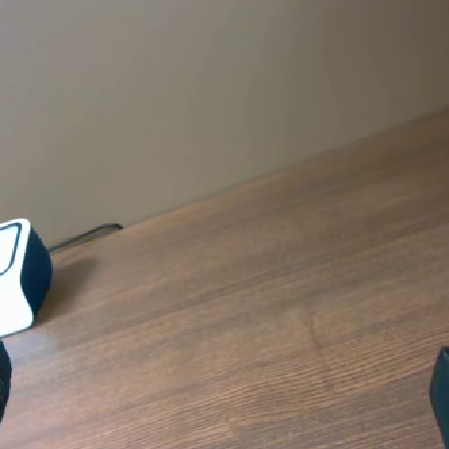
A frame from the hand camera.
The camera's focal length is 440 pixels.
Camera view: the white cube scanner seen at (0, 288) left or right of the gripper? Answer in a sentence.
With the gripper as reference, the white cube scanner seen at (0, 288) sits to the left.
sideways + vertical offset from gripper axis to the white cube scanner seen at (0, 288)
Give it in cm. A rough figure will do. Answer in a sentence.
The alignment correction needed for the white cube scanner seen at (0, 288) in gripper coordinates is 24 centimetres to the left and 20 centimetres down.
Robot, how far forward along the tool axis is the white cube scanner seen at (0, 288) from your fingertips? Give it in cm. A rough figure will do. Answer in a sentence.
Along the gripper's pointing direction, the white cube scanner seen at (0, 288) lies ahead of the fingertips by 31 centimetres.
